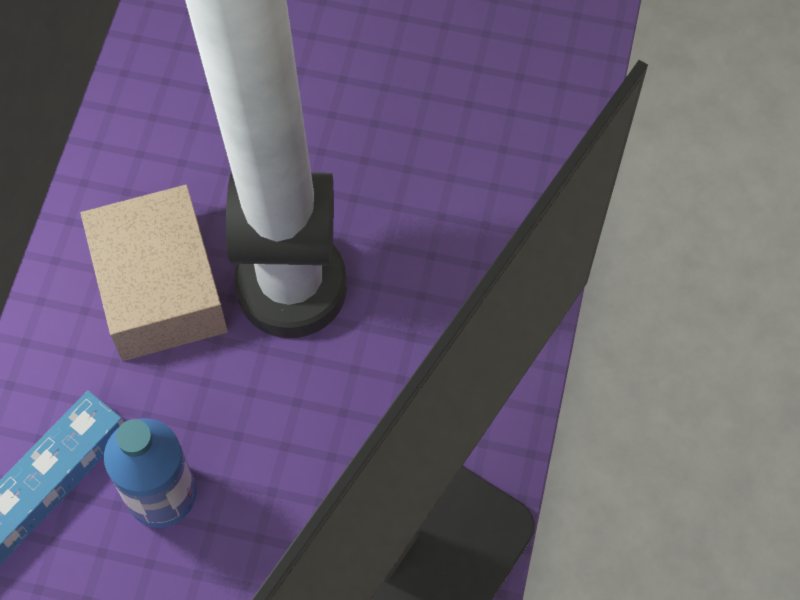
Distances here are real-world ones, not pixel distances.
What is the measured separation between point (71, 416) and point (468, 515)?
0.40 m

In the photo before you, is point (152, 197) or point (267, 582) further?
point (152, 197)

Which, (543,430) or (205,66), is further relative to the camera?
(543,430)

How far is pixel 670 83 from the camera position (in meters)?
2.61

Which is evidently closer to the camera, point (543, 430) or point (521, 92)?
point (543, 430)

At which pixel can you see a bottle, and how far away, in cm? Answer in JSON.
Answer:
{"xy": [150, 472], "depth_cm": 130.2}

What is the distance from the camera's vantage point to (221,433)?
1.46 meters

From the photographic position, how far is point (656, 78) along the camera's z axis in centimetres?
261.3

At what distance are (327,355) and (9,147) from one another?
925 mm

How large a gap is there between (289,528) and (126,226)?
1.125 feet

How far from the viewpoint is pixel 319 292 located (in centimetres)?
148.2

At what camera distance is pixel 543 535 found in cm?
226.6

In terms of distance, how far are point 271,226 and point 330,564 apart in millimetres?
380

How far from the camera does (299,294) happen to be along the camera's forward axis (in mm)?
1461

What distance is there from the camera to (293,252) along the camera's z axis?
53.23 inches

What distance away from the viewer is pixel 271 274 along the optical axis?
1419 millimetres

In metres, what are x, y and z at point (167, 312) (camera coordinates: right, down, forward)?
(-0.227, 0.012, 1.434)

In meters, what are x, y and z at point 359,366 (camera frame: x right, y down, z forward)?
(-0.041, 0.067, 1.487)
